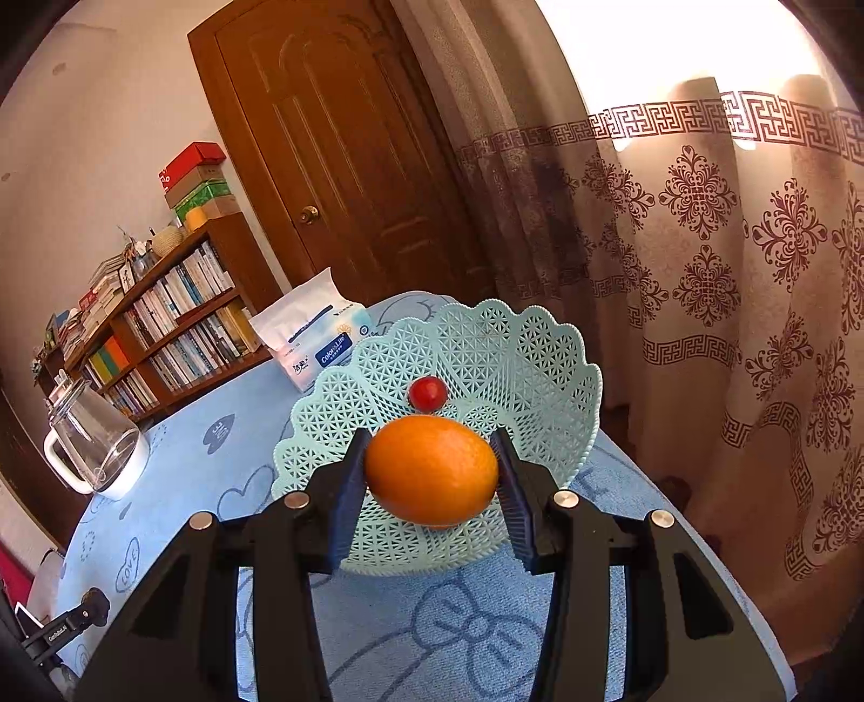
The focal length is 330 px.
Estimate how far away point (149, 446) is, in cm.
41.7
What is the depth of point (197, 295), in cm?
105.3
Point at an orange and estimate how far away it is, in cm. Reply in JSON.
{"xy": [430, 471], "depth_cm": 9.1}
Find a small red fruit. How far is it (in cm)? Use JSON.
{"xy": [427, 393], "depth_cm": 25.2}
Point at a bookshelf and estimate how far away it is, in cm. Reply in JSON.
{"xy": [229, 235], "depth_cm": 96.9}
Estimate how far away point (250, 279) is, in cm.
106.2
